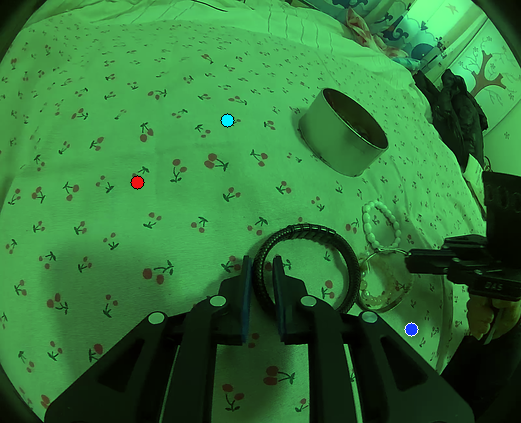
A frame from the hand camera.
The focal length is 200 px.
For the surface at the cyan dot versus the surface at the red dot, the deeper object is the surface at the cyan dot.
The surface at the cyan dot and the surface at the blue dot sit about 0.267 m from each other.
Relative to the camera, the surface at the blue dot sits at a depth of 0.130 m.
